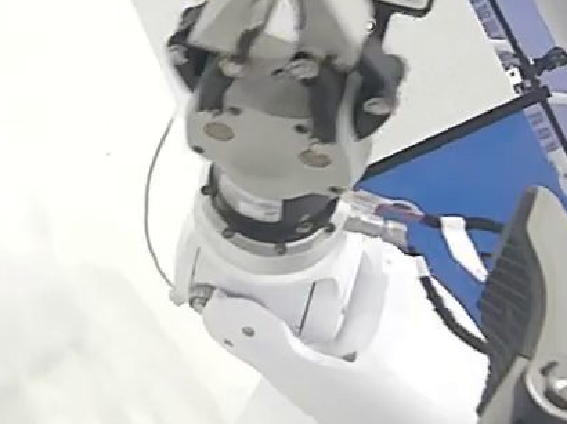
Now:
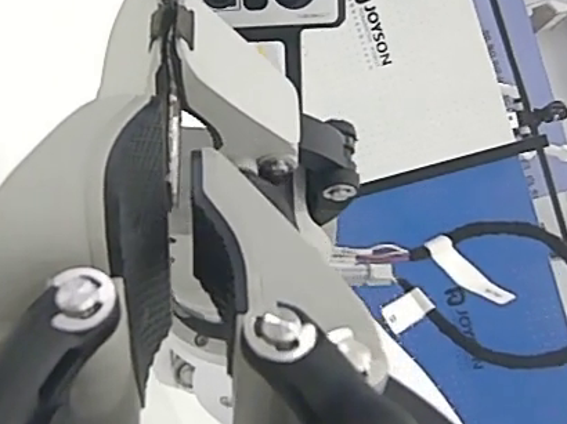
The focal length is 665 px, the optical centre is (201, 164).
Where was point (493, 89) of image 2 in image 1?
[487, 48]
